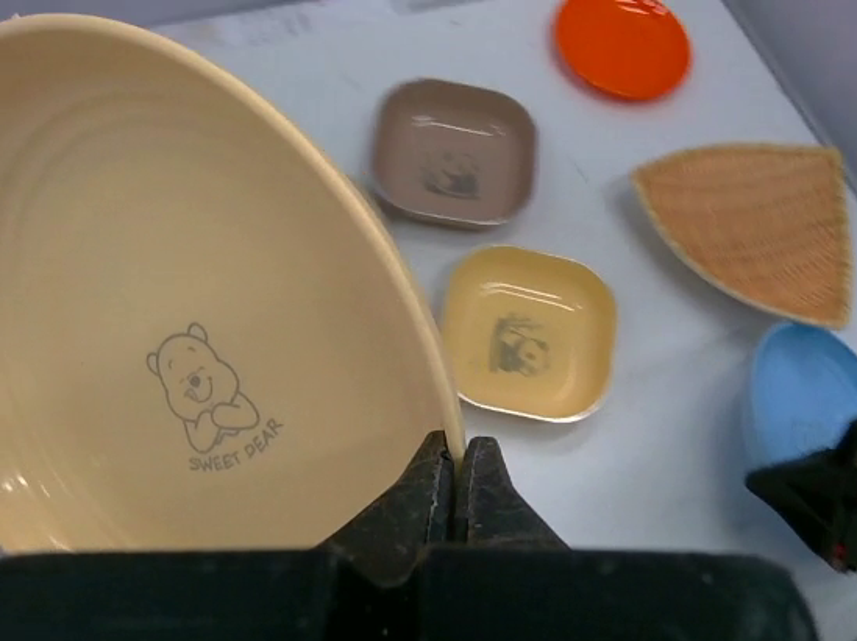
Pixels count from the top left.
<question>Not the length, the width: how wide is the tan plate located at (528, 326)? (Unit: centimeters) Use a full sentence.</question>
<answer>Side to side, the width of the tan plate located at (528, 326) is about 14.0 centimeters.</answer>
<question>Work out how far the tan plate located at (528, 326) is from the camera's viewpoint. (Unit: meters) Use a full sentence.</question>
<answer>Relative to the camera, the tan plate located at (528, 326) sits at a depth of 0.523 meters.</answer>
